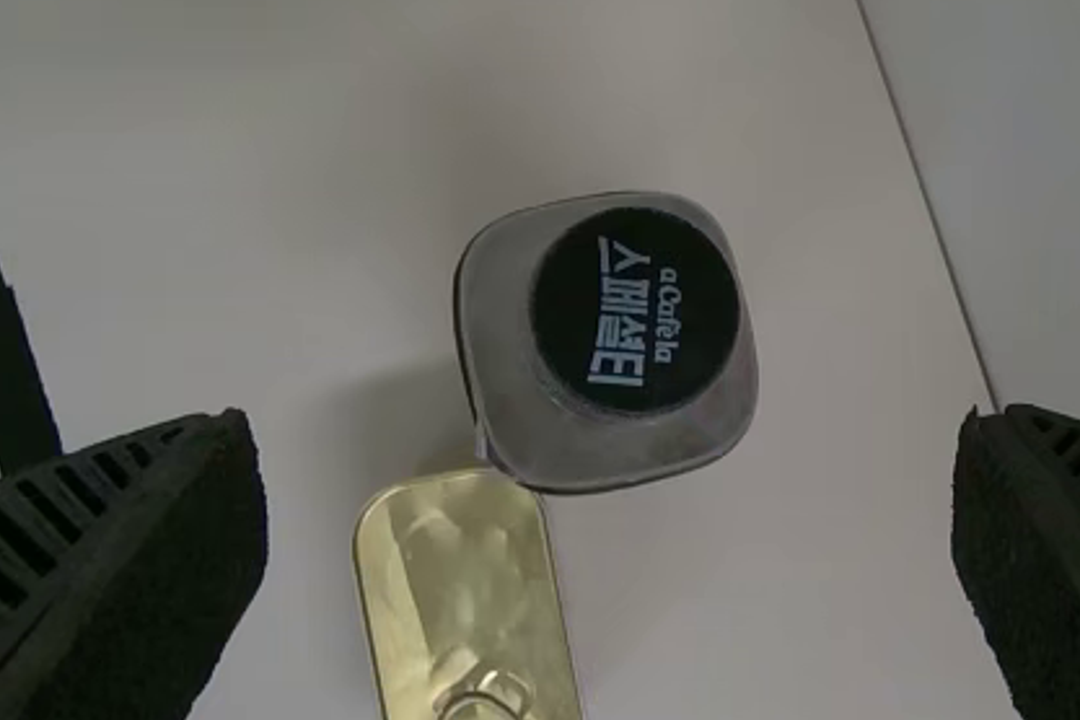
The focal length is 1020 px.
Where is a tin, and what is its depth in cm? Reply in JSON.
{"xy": [472, 646], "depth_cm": 28.9}
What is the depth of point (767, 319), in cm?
35.9
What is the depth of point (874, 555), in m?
0.36
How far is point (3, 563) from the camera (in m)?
0.08
